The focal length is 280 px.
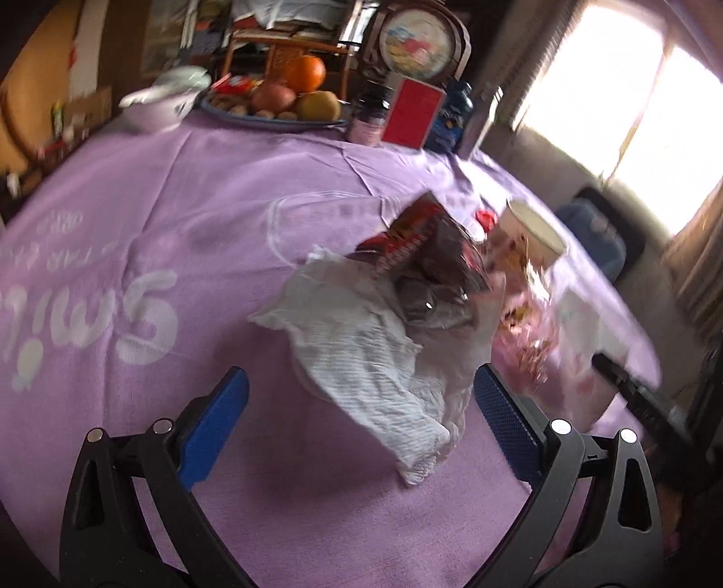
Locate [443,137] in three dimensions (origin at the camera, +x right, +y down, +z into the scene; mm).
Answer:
(177, -331, 525)

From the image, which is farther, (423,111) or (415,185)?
(423,111)

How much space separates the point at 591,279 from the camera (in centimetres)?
38.6

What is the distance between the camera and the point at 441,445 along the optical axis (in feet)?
0.394

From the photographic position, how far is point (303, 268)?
0.516 feet

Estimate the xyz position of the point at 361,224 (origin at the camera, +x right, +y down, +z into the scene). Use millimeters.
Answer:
(-1, -63, 266)

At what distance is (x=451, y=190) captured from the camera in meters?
0.414

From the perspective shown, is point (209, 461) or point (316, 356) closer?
point (209, 461)

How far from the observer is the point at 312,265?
0.160m

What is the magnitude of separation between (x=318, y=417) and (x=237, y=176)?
0.256m

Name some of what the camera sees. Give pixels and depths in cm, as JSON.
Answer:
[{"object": "purple tablecloth", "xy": [135, 216], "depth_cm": 18.4}, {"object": "crumpled white tissue", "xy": [361, 357], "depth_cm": 12.6}]

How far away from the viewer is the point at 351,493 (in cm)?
11.1

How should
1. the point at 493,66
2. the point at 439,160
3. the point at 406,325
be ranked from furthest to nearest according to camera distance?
the point at 493,66
the point at 439,160
the point at 406,325

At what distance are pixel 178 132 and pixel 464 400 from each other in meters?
0.500

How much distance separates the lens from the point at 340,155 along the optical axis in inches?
14.61

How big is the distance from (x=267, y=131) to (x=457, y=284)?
0.388 m

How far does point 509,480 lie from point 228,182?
1.171 feet

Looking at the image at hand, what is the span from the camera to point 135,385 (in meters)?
0.108
